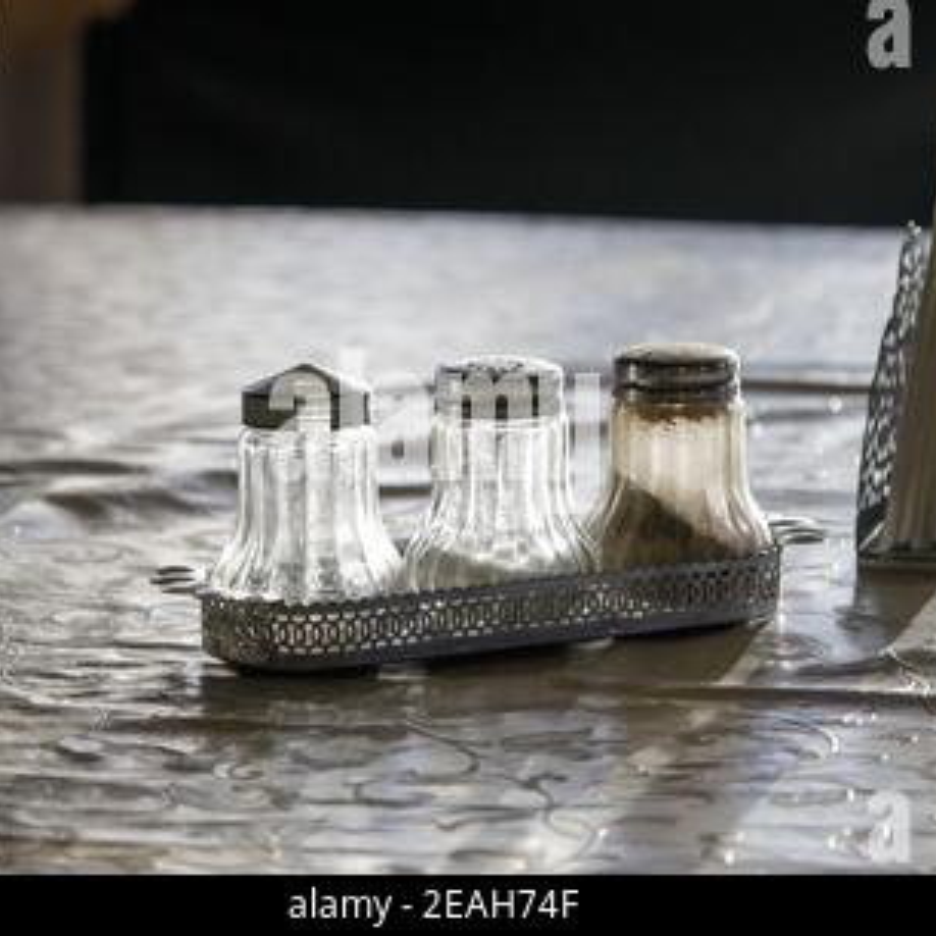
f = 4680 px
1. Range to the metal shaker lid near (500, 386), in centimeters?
121.6 centimeters
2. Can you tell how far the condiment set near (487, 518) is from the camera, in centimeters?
121.7 centimeters
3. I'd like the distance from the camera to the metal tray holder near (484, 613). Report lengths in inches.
47.6 inches
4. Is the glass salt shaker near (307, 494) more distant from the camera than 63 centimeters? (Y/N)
Y
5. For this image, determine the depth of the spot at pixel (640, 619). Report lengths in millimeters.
1234 millimeters
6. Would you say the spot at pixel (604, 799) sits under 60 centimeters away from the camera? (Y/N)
N
